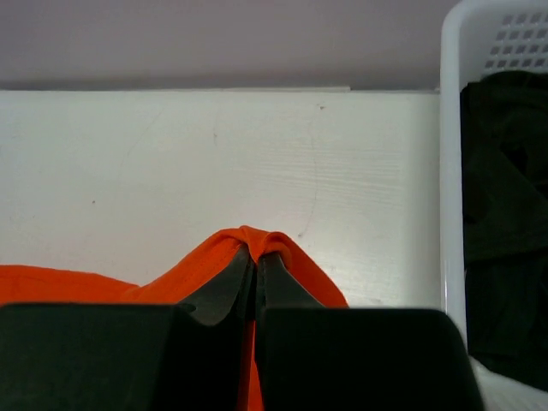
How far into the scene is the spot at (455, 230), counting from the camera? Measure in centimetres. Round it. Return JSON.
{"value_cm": 22}
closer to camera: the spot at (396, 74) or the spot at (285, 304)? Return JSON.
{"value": "spot at (285, 304)"}
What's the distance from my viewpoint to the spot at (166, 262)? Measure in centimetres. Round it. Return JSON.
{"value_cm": 37}
